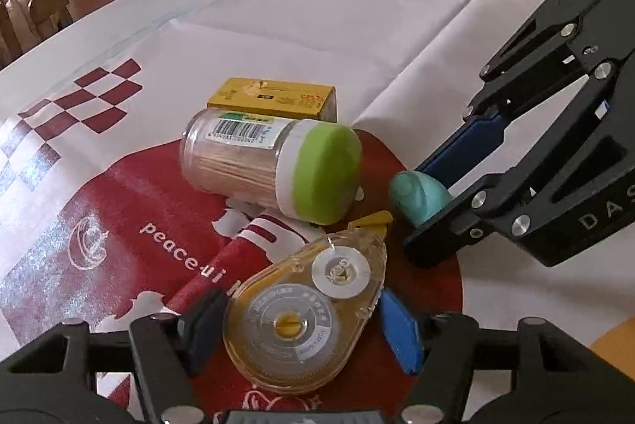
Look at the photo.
<question>Against the correction tape dispenser at (297, 321) as a reference, what is the depth of the cardboard box at (281, 99) relative to the camera? Answer farther or closer.</question>
<answer>farther</answer>
<question>Check this for me: is the correction tape dispenser at (297, 321) wider than 0.07 m?</question>
<answer>Nope</answer>
<question>is the cardboard box at (281, 99) down or up from the correction tape dispenser at (297, 321) in the photo? one word answer</question>
<answer>up</answer>
